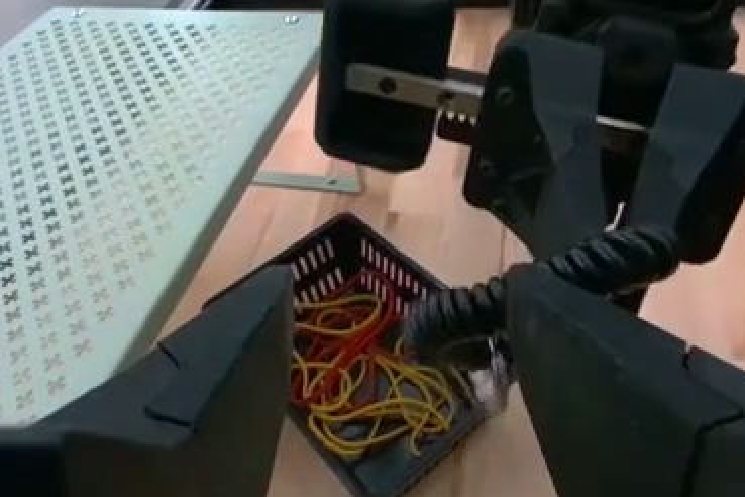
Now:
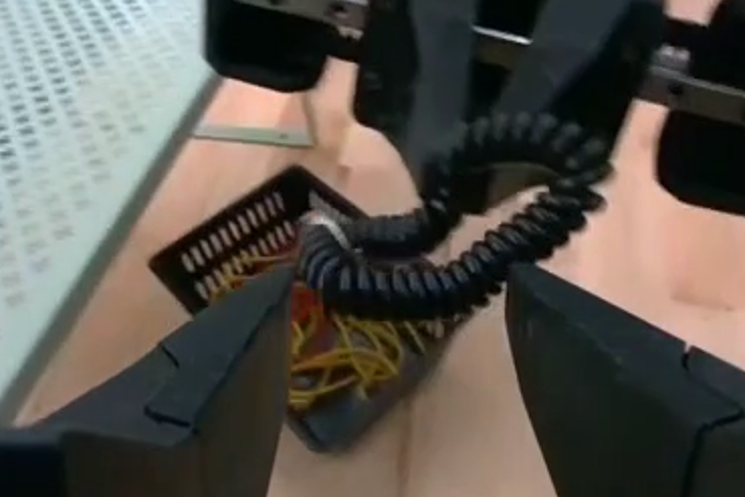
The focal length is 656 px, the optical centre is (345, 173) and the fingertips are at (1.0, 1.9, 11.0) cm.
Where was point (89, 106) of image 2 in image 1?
[151, 156]
